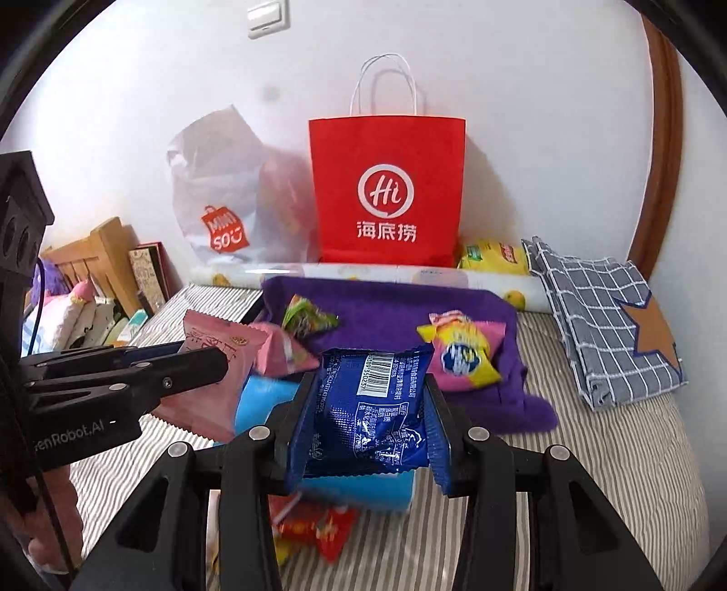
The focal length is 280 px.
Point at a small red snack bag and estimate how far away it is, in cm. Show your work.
Position in the image: (281, 356)
Edge pixels: (282, 329), (288, 374)
Size in pixels = √((288 − 282)² + (374 − 329)²) = 45 px
Physical size ≈ 4.9 cm
Distance from the camera = focal length × physical size / size in pixels = 280 × 4.9 / 45 = 30.5 cm
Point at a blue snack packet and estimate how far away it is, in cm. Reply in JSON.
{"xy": [369, 409], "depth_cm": 10.2}
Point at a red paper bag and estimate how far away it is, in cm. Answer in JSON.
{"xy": [387, 175], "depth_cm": 37.2}
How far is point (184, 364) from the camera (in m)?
0.107
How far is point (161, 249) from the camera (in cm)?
67.7
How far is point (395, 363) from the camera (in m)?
0.117
